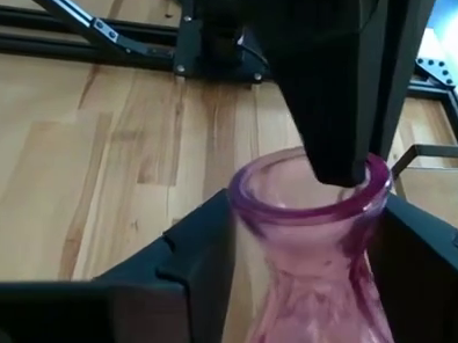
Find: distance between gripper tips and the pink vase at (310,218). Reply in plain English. The pink vase at (310,218) is located 0.019 m from the end effector's fingertips.
